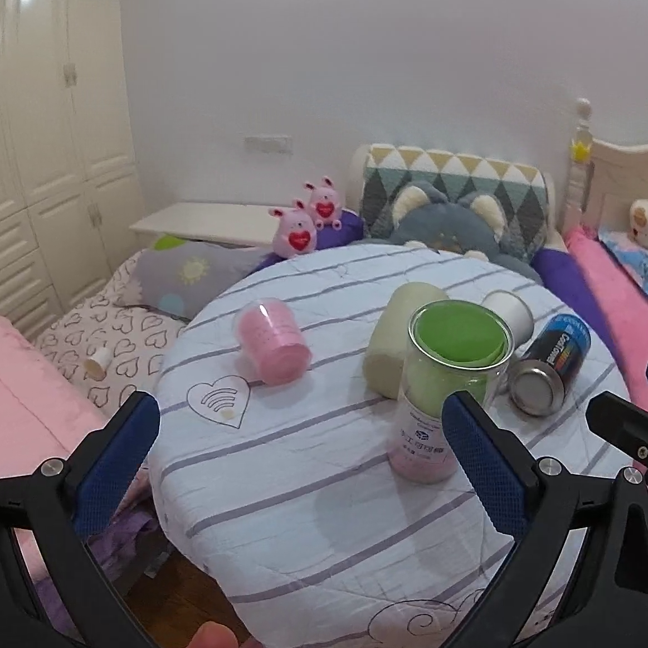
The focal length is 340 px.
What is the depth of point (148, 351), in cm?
103.0
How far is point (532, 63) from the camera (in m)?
0.79
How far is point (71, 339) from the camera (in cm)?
109.2
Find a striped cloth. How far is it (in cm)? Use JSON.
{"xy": [276, 488], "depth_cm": 23.4}
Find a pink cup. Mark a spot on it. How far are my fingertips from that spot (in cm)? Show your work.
Where the fingertips would meet: pixel (297, 384), depth ~ 13.1 cm
Pink cup: pixel (267, 329), depth ~ 32.7 cm
Ahead = object depth - fingertip depth = 32.7 - 13.1 = 19.6 cm
Right of the fingertips ~ -2.9 cm
Down from the fingertips ~ -0.2 cm
Total distance = sqrt(ahead**2 + right**2 + down**2) = sqrt(19.6**2 + (-2.9)**2 + (-0.2)**2) = 19.8 cm
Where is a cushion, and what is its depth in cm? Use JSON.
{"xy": [390, 166], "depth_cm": 111.6}
